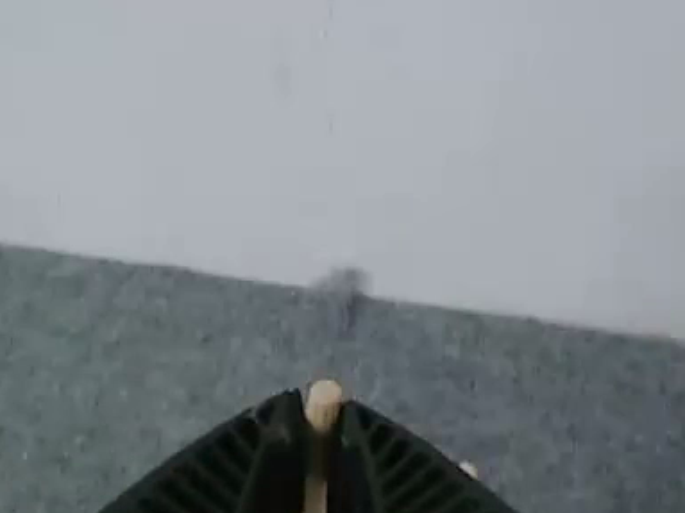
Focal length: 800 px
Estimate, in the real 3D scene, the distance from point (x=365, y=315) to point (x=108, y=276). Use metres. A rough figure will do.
about 0.18 m
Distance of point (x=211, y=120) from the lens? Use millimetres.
about 430 mm
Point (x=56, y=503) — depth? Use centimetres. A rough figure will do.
about 42 cm
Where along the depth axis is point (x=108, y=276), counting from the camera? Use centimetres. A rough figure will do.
about 54 cm
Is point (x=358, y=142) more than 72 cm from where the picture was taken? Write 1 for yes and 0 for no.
0
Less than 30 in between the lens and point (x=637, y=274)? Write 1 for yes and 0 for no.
1
